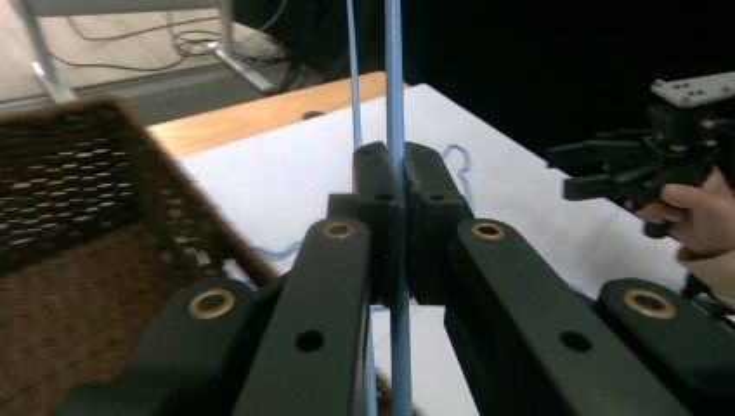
1. Where along the depth axis is the spot at pixel 75,44, counting from the camera? No need to be exact. Tell me briefly.
I'd say 66 inches.
2. What is the depth value of the spot at pixel 243,42? No need to be exact. Tell me briefly.
Roughly 81 inches.
3. Depth reading at the spot at pixel 692,250? No need to be exact. Tell me briefly.
It's about 15 inches away.
4. Tell me if the spot at pixel 80,127 is farther away than the spot at pixel 172,264.
No
5. what is distance of the spot at pixel 411,103 to the camera
No need to be exact. Tell me briefly.
Roughly 26 inches.
6. Does the spot at pixel 652,300 lie beyond 1.1 inches of the camera?
Yes
